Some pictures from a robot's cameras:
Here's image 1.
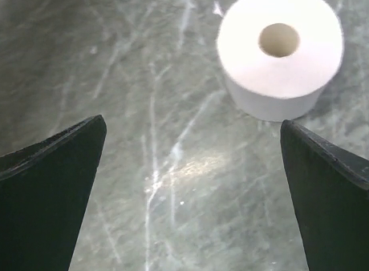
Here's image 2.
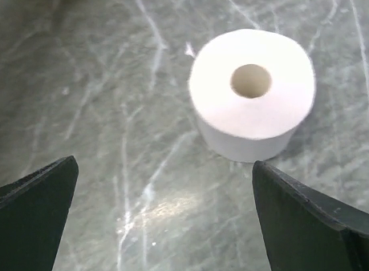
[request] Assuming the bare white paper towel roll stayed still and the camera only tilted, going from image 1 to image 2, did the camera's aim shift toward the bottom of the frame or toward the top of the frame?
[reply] Toward the top of the frame.
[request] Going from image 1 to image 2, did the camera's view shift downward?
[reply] No.
